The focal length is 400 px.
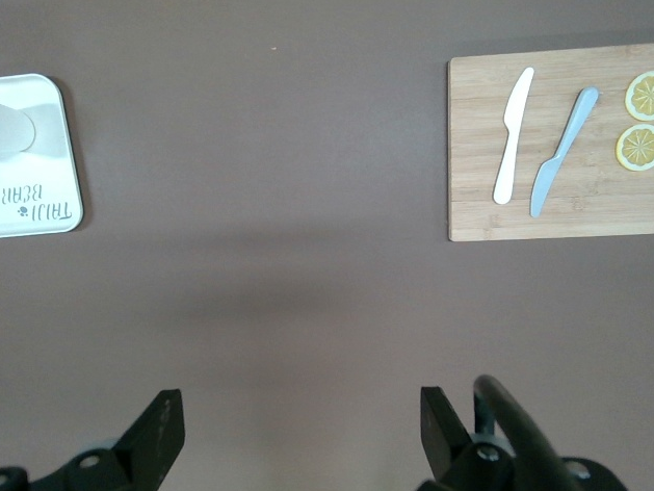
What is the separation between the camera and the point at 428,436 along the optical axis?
138 millimetres

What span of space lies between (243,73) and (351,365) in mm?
442

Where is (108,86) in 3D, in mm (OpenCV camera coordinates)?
(-304, -221, 557)

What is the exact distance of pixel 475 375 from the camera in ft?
1.934

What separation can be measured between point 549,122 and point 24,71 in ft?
2.358

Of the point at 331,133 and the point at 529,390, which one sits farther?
the point at 529,390

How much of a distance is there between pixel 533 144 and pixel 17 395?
867mm

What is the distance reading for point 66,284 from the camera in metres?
0.608

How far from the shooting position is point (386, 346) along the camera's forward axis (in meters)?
0.591

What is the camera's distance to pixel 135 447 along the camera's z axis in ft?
0.372

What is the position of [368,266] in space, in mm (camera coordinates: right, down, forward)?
(59, 30, 574)

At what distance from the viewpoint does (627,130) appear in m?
0.513

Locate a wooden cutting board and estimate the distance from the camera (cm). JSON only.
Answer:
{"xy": [471, 152], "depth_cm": 53.0}

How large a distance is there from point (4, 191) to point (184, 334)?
1.101 ft

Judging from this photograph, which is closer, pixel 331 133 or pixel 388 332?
pixel 331 133

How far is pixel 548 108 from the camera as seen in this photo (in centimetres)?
51.5

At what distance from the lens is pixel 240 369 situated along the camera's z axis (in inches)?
24.09

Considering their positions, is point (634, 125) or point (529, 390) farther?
point (529, 390)
